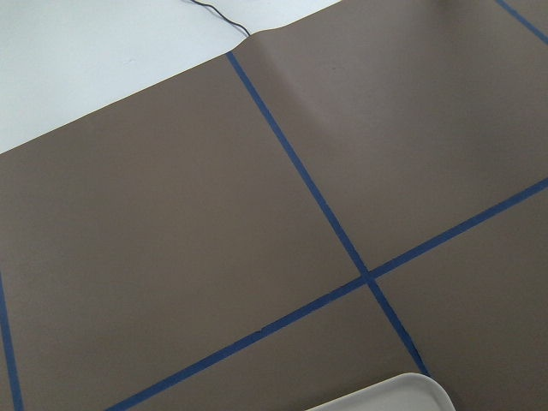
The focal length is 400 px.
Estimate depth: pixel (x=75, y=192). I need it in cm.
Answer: 53.3 centimetres.
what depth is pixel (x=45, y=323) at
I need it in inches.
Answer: 18.2 inches.
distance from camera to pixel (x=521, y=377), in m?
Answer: 0.386 metres.
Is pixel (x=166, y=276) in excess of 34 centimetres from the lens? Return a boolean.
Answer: True
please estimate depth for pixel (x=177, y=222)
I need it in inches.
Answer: 19.6 inches.
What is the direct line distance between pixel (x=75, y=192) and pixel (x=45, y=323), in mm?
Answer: 171 millimetres.
